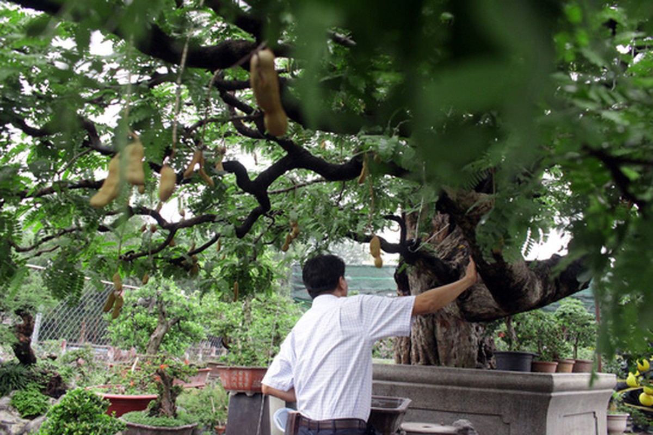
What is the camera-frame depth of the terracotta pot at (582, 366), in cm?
528.5
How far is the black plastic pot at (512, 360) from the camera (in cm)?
434.0
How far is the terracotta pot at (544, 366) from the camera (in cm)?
466.8
